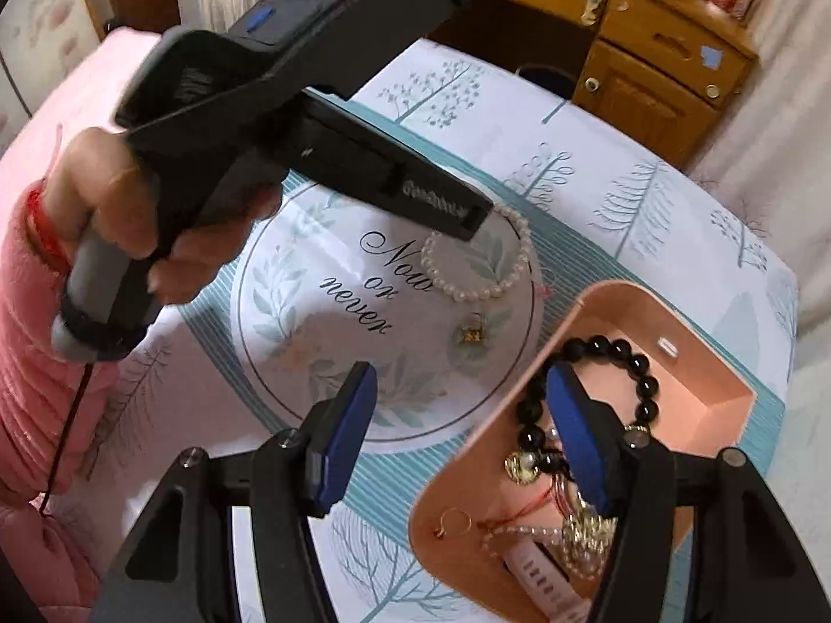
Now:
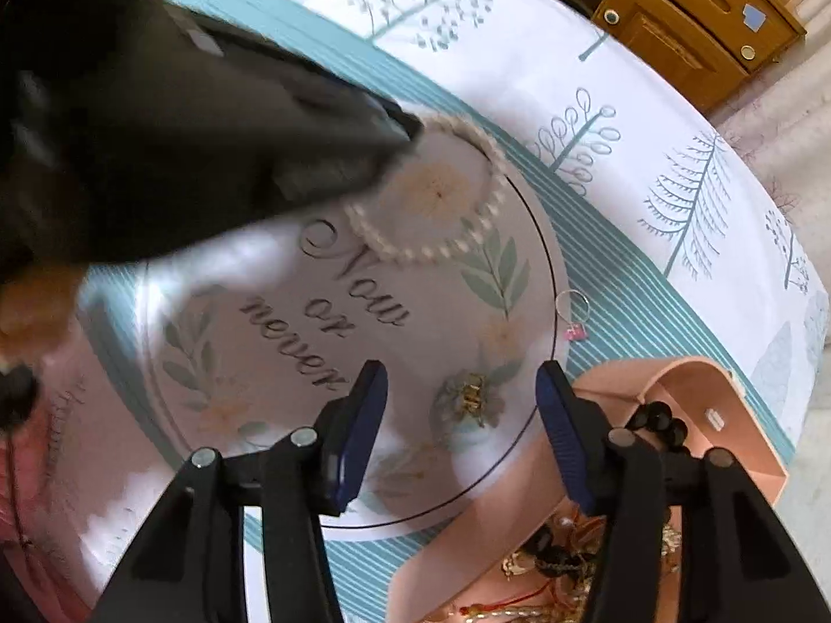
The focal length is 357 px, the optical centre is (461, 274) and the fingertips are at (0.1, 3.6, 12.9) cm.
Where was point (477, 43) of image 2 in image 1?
[470, 119]
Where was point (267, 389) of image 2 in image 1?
[335, 336]
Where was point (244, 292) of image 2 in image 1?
[323, 275]
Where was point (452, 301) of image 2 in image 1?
[461, 276]
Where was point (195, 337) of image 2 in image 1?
[282, 305]
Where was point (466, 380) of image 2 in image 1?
[473, 325]
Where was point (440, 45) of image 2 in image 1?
[444, 123]
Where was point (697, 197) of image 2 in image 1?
[640, 205]
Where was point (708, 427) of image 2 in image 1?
[663, 355]
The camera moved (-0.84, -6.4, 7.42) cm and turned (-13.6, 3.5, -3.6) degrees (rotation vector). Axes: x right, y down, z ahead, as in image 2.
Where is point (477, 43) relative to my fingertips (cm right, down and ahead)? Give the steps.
Match in image 1: (470, 119)
Lens distortion: too large to triangulate
Estimated depth ≈ 18.1 cm
Right of the camera ≈ 1.0 cm
Down from the camera ≈ -13.9 cm
From the fingertips = (right, down, depth) − fingertips = (1.0, -13.9, 18.1) − (0.1, 3.6, 12.9) = (0.9, -17.5, 5.2) cm
Is that point where the fingertips would close? no
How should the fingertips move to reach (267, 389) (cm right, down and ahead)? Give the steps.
Match in image 1: (335, 336)
Lens distortion: too large to triangulate
Estimated depth ≈ 12.6 cm
Right of the camera ≈ -8.0 cm
Down from the camera ≈ 4.7 cm
From the fingertips = (right, down, depth) − fingertips = (-8.0, 4.7, 12.6) − (0.1, 3.6, 12.9) = (-8.1, 1.1, -0.3) cm
Is that point where the fingertips would close? no
